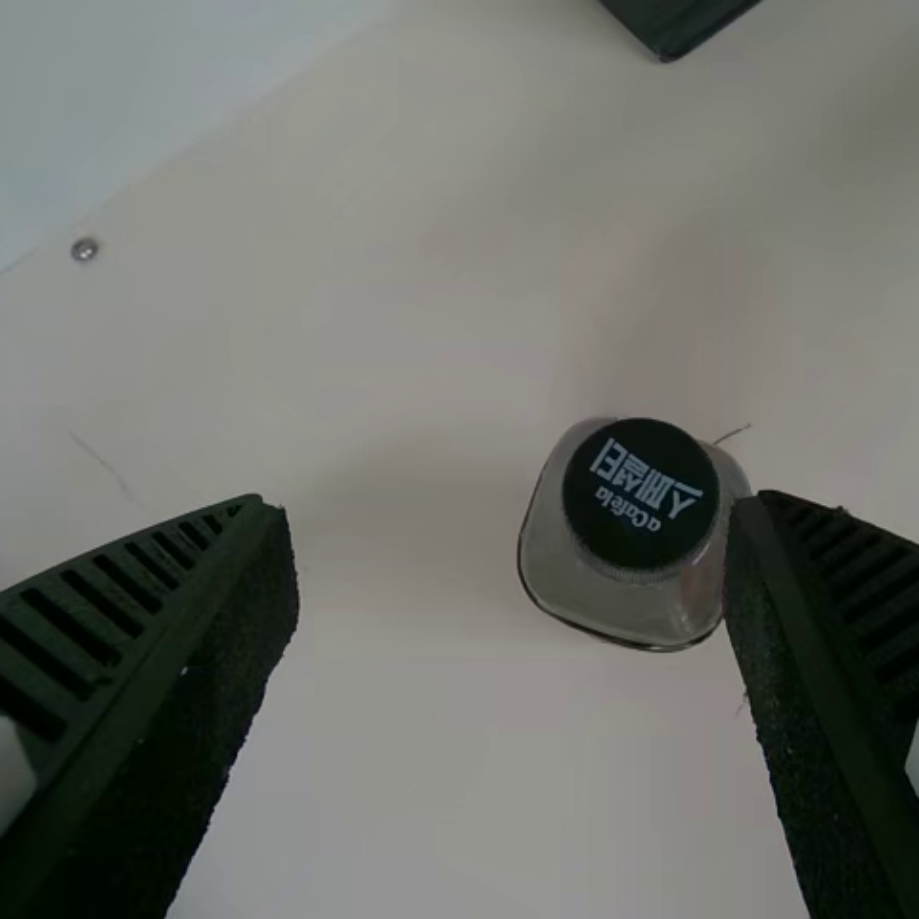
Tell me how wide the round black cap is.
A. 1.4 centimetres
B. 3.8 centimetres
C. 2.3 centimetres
B
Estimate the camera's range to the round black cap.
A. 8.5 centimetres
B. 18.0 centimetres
B
